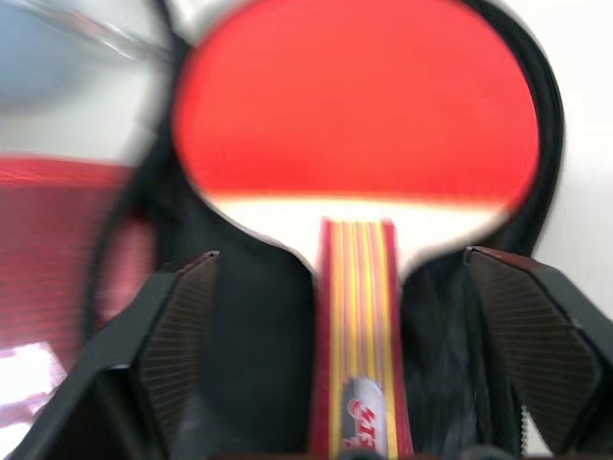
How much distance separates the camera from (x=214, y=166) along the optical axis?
177 mm

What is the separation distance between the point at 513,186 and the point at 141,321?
159mm

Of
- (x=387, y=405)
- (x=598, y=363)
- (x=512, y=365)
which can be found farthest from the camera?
(x=387, y=405)

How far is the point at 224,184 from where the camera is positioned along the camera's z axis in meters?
0.17

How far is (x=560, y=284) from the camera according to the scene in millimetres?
74

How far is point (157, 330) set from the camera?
66mm

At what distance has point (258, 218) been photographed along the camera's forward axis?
0.17 meters

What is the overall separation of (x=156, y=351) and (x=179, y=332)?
0.01m

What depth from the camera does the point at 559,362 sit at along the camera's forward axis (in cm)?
6.8

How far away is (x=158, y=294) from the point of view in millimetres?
73

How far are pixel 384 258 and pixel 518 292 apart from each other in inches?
2.51

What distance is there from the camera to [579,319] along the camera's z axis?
0.215ft

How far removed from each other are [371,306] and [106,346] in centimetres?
9.1

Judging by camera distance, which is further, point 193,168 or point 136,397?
point 193,168

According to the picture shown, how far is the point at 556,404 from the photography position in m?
0.07

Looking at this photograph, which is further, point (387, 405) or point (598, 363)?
point (387, 405)

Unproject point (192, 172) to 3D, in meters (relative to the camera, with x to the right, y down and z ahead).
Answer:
(-0.051, -0.027, 0.178)

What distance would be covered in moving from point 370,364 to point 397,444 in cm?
2.4

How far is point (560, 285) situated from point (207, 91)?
0.17m

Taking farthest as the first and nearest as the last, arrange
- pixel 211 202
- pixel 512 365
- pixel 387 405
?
pixel 211 202
pixel 387 405
pixel 512 365

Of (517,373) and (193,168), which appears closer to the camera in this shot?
(517,373)

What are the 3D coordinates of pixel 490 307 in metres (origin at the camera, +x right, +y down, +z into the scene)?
(0.048, 0.020, 0.095)

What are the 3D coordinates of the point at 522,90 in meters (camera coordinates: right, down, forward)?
(0.107, -0.068, 0.182)
